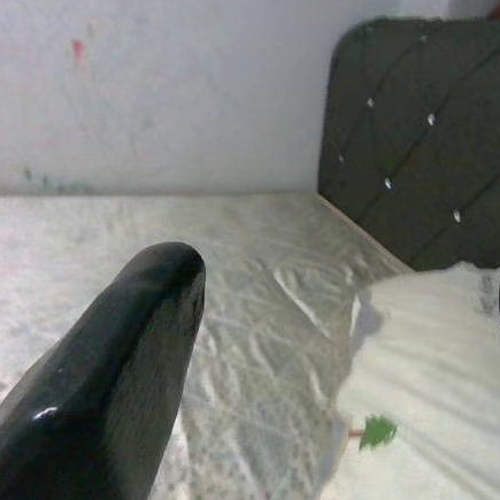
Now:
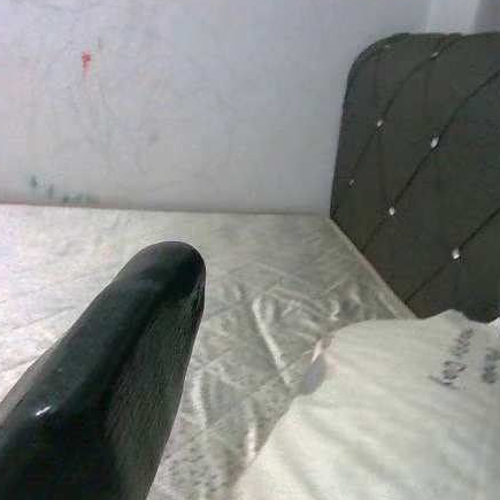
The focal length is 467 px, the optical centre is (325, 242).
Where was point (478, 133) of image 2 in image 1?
[475, 109]
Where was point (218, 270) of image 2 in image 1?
[234, 247]
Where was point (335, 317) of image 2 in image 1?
[350, 280]
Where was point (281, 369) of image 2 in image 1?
[318, 326]
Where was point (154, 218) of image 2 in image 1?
[154, 203]
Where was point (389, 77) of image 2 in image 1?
[377, 60]
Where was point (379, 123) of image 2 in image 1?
[370, 102]
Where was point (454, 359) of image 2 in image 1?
[486, 297]
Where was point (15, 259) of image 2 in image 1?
[37, 247]
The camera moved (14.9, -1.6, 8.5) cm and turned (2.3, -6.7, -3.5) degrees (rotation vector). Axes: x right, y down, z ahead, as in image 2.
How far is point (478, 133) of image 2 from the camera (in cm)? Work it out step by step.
In image 1: (475, 109)
Lens distortion: small
Corrected for the turn = (475, 109) rotated by (-2.3, 6.7, 3.5) degrees = (544, 135)
Disparity in x = 544 - 478 = 66 px
Pixels from centre = 544 - 325 = 219 px
Depth = (focal length * move right - pixels from centre * move ahead) / disparity = (467 * 14.9 - 219 * 8.5) / 66 = (6958.3 - 1861.5) / 66 = 5096.8 / 66 = 77.2 cm
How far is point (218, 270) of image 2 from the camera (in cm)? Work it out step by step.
In image 1: (234, 247)
Lens distortion: small
Corrected for the turn = (234, 247) rotated by (-2.3, 6.7, 3.5) degrees = (289, 262)
Disparity in x = 289 - 218 = 71 px
Pixels from centre = 289 - 325 = -36 px
Depth = (focal length * move right - pixels from centre * move ahead) / disparity = (467 * 14.9 - (-36) * 8.5) / 71 = (6958.3 - (-306)) / 71 = 7264.3 / 71 = 102.3 cm
